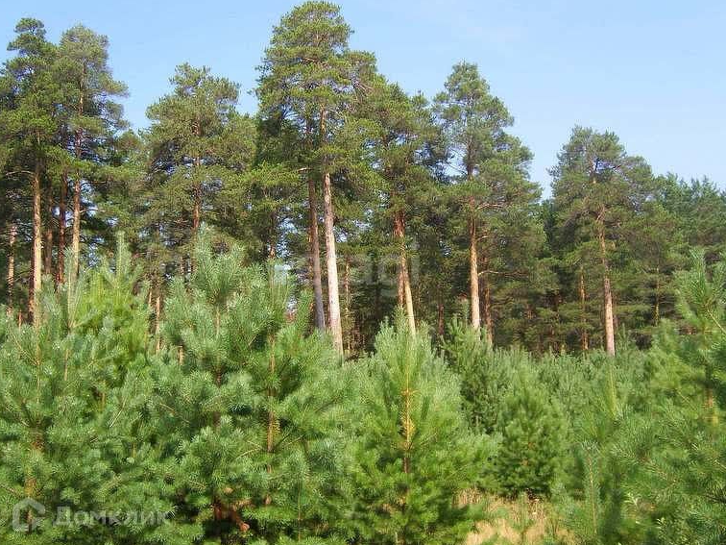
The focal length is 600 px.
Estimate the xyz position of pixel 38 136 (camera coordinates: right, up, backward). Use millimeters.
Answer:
(-11094, 4669, -20591)

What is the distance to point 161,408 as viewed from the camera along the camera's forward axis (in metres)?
5.60

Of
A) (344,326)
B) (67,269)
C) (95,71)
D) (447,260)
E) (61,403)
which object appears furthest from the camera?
(344,326)

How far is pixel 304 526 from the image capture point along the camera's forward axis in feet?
18.1

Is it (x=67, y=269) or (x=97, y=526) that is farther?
(x=67, y=269)

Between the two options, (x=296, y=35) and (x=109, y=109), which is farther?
(x=109, y=109)

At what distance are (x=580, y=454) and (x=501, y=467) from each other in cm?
471

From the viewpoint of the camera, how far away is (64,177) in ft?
72.0

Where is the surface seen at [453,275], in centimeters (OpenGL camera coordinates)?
(487, -15, -3250)

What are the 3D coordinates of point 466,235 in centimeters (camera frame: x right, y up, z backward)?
(466, 169, -2730)

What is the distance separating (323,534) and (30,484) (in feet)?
8.57

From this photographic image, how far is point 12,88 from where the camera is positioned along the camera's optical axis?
69.0ft

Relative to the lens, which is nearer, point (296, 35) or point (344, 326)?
point (296, 35)

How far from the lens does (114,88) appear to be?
2357 centimetres

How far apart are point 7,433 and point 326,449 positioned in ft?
8.69

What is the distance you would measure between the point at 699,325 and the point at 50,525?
561 cm

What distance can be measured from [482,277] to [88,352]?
31036 millimetres

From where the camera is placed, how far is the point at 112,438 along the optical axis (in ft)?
17.4

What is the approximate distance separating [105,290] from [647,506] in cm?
646

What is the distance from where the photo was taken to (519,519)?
28.7 ft

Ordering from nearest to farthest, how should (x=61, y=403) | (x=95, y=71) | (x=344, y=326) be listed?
(x=61, y=403) → (x=95, y=71) → (x=344, y=326)

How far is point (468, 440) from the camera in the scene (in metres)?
6.85

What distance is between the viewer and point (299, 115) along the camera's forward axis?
754 inches
